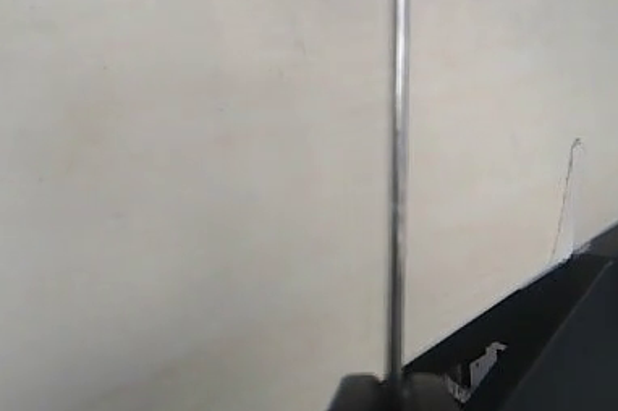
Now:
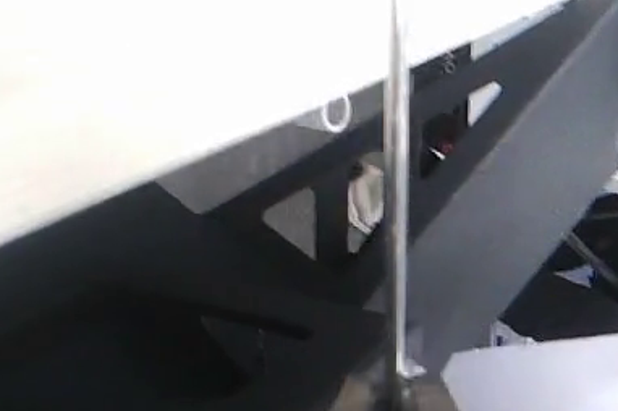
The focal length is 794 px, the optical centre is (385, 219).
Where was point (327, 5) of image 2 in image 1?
[317, 340]
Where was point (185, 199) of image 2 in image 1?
out of view
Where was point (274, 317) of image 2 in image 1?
out of view
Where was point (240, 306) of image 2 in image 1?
out of view
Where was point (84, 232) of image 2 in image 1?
out of view
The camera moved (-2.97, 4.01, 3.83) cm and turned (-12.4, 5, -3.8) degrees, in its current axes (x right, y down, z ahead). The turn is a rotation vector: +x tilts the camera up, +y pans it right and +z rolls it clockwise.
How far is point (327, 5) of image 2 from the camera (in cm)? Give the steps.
Same point in image 1: (317, 340)
Lens distortion: small
Corrected for the turn = (317, 340) rotated by (12.4, -5, 3.8) degrees = (245, 160)
Disparity in y = 160 - 5 = 155 px
Pixels from centre = 160 - 219 = -59 px
Depth = (focal length × move down - pixels from centre × move ahead) / disparity = (794 × 4.01 - (-59) × 3.83) / 155 = (3183.94 - (-225.97)) / 155 = 3409.91 / 155 = 22.0 cm
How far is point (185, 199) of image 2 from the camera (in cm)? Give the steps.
Same point in image 1: out of view, so can't triangulate
Depth by eye ≈ 45.5 cm
